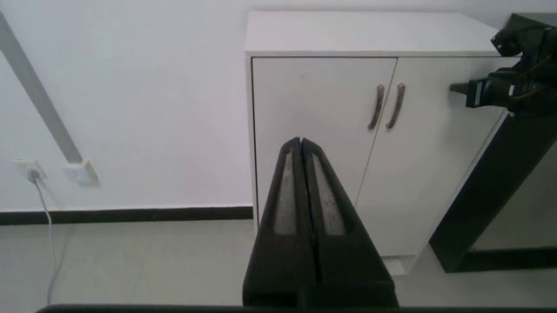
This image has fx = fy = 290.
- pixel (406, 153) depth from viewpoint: 628 mm.
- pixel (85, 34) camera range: 694 mm.
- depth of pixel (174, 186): 1038 mm.
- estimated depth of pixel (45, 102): 791 mm.
